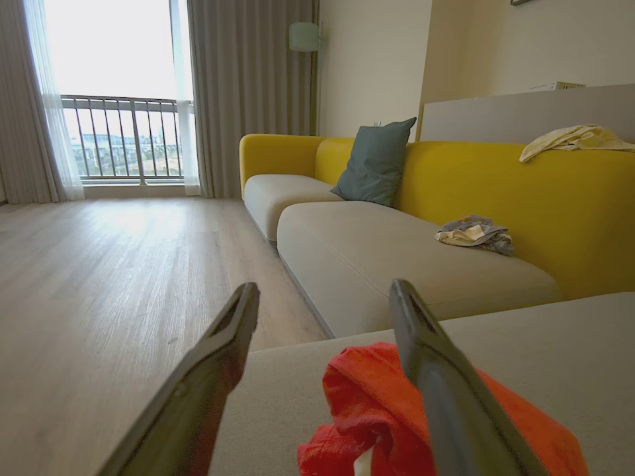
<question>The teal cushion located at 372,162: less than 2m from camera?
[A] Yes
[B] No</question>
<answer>A</answer>
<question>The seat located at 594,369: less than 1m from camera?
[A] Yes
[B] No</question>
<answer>A</answer>
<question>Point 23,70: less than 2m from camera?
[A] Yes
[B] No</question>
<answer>B</answer>
